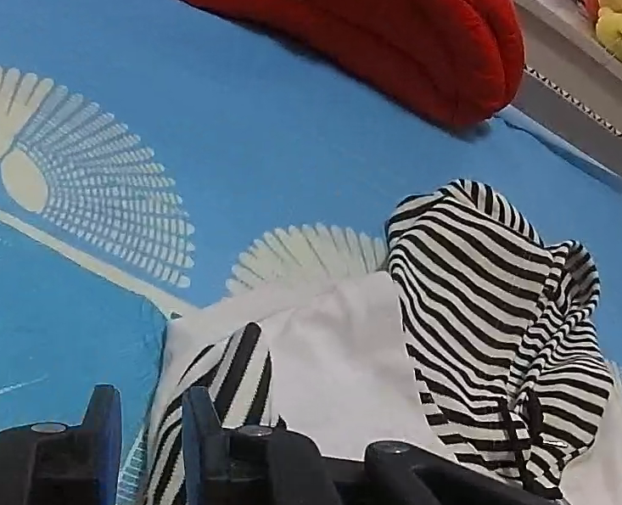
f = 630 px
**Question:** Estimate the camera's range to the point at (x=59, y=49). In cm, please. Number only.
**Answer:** 51.8

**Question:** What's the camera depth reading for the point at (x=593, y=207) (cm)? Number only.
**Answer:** 88.1

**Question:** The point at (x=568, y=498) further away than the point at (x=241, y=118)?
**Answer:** no

